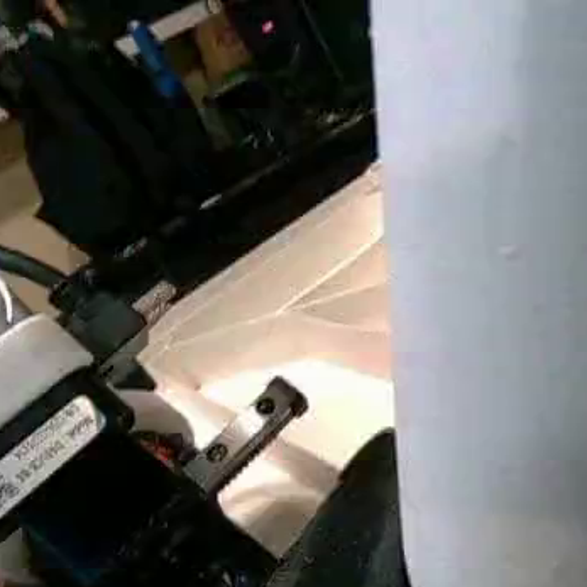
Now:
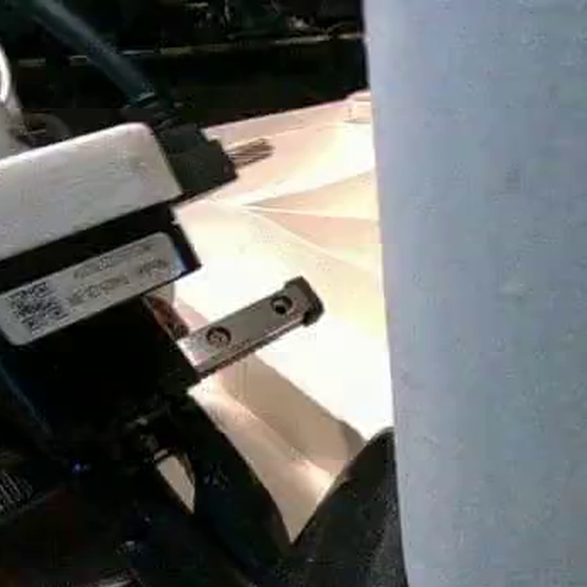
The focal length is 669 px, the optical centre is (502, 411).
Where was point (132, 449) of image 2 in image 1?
[173, 586]
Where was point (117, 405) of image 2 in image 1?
[144, 554]
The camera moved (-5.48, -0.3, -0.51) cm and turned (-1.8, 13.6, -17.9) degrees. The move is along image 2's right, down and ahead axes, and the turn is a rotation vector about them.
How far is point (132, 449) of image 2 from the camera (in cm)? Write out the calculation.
Match in image 1: (173, 586)
Lens distortion: small
With the camera's turn undone = (173, 586) rotated by (1.8, -13.6, 17.9) degrees = (-94, 437)
Parallax in x = -94 - 132 = -226 px
Pixels from centre = -94 - 502 = -596 px
Depth = (focal length * move right - pixels from centre * move ahead) / parallax = (669 * (-5.48) - (-596) * (-0.51)) / (-226) = (-3666.12 - 303.96) / (-226) = -3970.08 / (-226) = 17.6 cm
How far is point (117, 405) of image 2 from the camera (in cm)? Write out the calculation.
Match in image 1: (144, 554)
Lens distortion: small
With the camera's turn undone = (144, 554) rotated by (1.8, -13.6, 17.9) degrees = (-122, 391)
Parallax in x = -122 - 117 = -239 px
Pixels from centre = -122 - 502 = -624 px
Depth = (focal length * move right - pixels from centre * move ahead) / parallax = (669 * (-5.48) - (-624) * (-0.51)) / (-239) = (-3666.12 - 318.24) / (-239) = -3984.36 / (-239) = 16.7 cm
